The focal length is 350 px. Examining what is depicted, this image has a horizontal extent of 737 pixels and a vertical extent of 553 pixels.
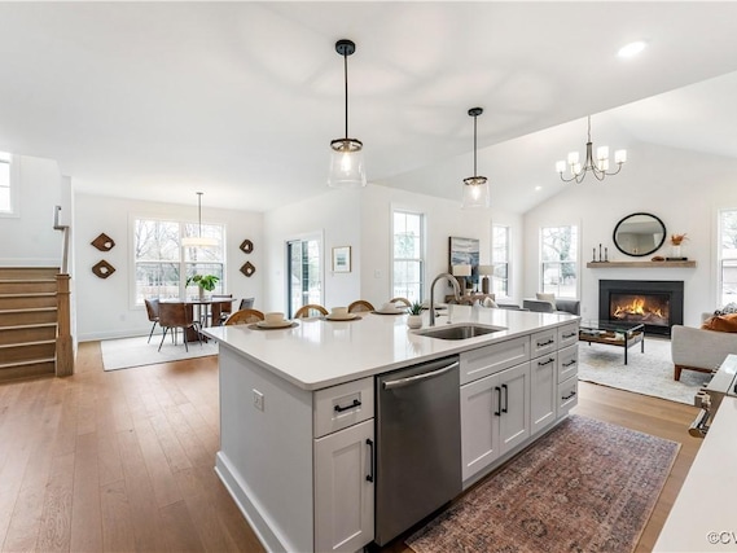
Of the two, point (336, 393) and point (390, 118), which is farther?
point (390, 118)

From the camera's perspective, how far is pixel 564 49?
2.06 meters

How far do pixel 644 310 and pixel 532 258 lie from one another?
2.40m

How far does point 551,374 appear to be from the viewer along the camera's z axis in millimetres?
2538

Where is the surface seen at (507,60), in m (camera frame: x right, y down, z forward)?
(0.86, -1.35, 2.18)

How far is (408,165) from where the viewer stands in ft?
14.7

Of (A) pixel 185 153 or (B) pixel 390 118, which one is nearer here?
(B) pixel 390 118

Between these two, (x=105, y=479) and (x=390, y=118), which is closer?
(x=105, y=479)

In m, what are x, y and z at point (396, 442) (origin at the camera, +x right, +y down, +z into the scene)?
(0.12, 0.72, 1.52)

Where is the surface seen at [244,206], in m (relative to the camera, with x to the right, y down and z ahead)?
(-2.52, -1.42, 7.18)

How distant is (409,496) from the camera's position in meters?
1.58

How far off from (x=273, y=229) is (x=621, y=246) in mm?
7052

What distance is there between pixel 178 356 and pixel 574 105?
17.9 ft

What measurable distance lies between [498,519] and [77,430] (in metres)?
3.08

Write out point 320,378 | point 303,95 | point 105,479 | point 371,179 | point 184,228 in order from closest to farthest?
point 320,378, point 105,479, point 303,95, point 371,179, point 184,228

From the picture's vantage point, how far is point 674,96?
13.3 ft

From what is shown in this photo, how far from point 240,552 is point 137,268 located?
6244 mm

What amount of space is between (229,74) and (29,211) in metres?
5.83

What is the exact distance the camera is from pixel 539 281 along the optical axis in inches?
322

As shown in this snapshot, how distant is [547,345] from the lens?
2.47m

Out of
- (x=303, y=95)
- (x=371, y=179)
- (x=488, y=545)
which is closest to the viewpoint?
(x=488, y=545)

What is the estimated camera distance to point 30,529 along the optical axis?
173 cm

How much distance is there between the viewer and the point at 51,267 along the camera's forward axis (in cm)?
558
